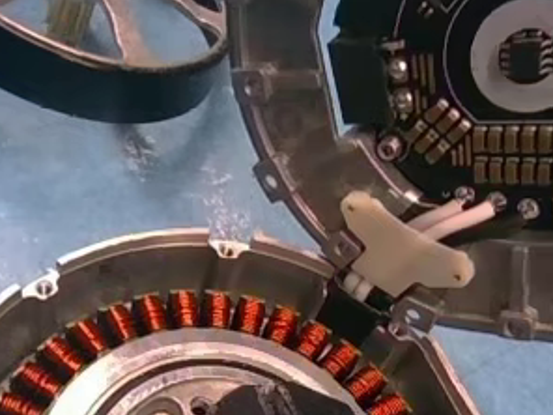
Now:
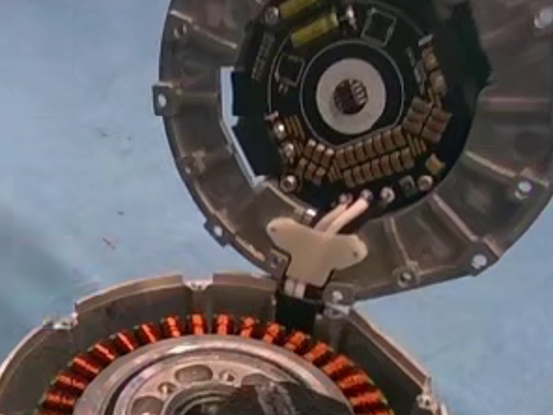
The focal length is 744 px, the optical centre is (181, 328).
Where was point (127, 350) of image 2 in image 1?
[121, 339]
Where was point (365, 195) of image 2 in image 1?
[494, 198]
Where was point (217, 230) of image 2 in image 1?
[270, 181]
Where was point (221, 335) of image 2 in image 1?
[246, 335]
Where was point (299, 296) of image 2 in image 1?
[360, 298]
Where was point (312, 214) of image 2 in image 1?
[412, 199]
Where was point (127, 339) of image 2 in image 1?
[122, 319]
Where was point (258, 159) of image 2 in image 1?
[354, 100]
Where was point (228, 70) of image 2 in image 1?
out of view
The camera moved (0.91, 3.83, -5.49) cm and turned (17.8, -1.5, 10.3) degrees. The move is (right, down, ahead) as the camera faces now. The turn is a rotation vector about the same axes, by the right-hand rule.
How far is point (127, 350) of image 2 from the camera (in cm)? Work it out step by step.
Match in image 1: (121, 339)
Lens distortion: small
Corrected for the turn = (121, 339) rotated by (-17.8, 1.5, -10.3) degrees = (163, 587)
Parallax in y = 587 − 350 = 237 px
Pixels from centre = 587 − 328 = 259 px
Depth = (focal length × move down − pixels from centre × move ahead) ÷ parallax = (744 × 3.83 − 259 × (-5.49)) ÷ 237 = (2849.52 − (-1421.91)) ÷ 237 = 4271.43 ÷ 237 = 18.0 cm
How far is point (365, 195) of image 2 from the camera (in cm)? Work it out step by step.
Match in image 1: (494, 198)
Lens distortion: small
Corrected for the turn = (494, 198) rotated by (-17.8, 1.5, -10.3) degrees = (504, 374)
Parallax in y = 374 − 195 = 179 px
Pixels from centre = 374 − 328 = 46 px
Depth = (focal length × move down − pixels from centre × move ahead) ÷ parallax = (744 × 3.83 − 46 × (-5.49)) ÷ 179 = (2849.52 − (-252.54)) ÷ 179 = 3102.06 ÷ 179 = 17.3 cm
